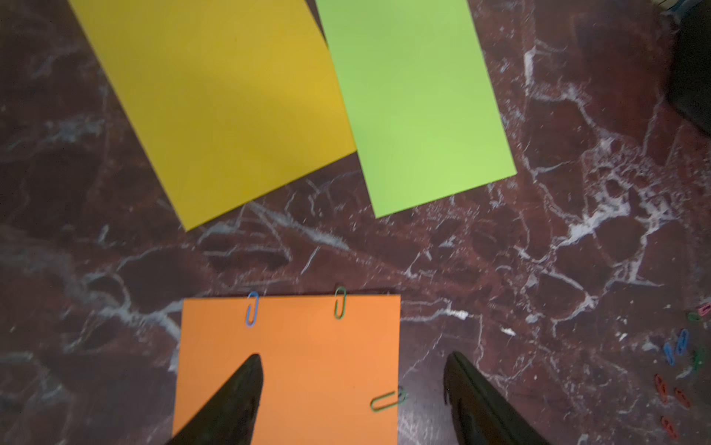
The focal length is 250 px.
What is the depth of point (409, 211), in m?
0.207
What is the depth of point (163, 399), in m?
0.154
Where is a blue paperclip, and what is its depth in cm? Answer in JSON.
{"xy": [253, 294], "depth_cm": 17.1}
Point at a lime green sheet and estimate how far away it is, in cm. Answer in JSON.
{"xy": [406, 51], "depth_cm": 22.0}
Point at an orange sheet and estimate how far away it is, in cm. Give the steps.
Position in the image: (329, 360)
Edges: (178, 370), (397, 370)
Size in pixels = 397 − 178 = 219 px
True size ≈ 14.9 cm
Depth = focal length × true size ÷ size in pixels = 250 × 14.9 ÷ 219 = 17.0 cm
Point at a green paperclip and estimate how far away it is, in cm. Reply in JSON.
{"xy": [401, 391], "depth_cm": 19.2}
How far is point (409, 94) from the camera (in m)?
0.217
